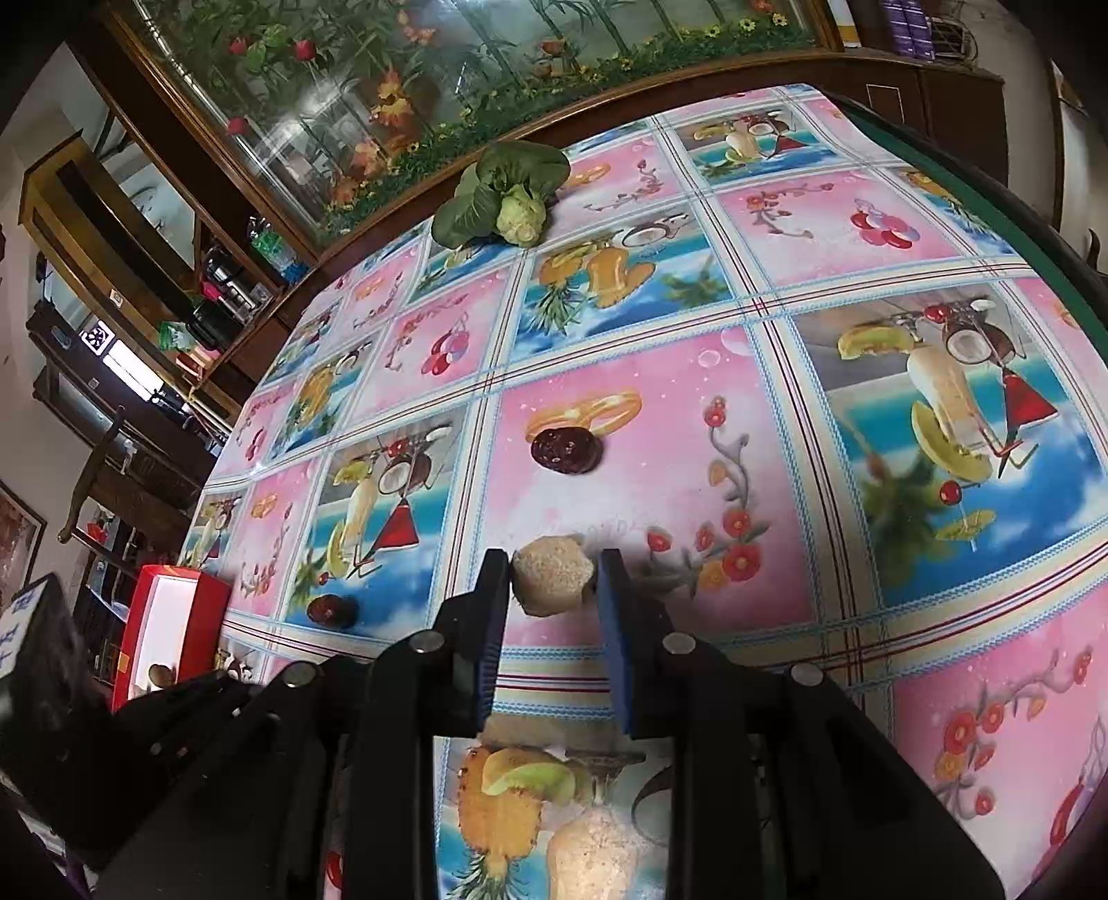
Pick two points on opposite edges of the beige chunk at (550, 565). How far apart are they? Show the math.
Real span ≈ 2.2 cm
Edges: (543, 536), (562, 611)
Span in the image = √((562 − 543)² + (611 − 536)²) = 77 px
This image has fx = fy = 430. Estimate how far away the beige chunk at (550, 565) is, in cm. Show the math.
Depth = focal length × real span / span in the image = 430 × 2.2 / 77 = 12.3 cm
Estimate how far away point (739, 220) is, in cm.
21.5
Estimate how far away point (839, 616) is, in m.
0.095
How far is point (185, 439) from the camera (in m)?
2.707
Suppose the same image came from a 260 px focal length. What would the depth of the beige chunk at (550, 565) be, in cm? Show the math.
Depth = focal length × real span / span in the image = 260 × 2.2 / 77 = 7.4 cm
